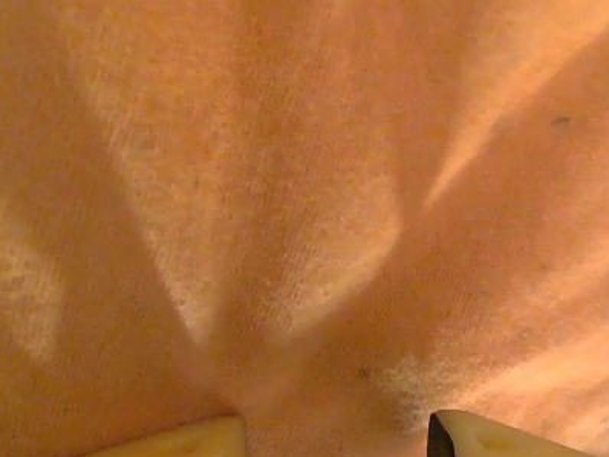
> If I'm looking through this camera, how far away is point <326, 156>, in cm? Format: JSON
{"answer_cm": 7.8}
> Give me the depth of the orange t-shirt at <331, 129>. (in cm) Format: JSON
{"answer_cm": 7.7}
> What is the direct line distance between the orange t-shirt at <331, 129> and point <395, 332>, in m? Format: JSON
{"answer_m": 0.038}
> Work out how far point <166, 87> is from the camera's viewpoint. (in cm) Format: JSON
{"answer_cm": 6.8}
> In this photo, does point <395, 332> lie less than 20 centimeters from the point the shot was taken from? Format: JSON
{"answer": true}
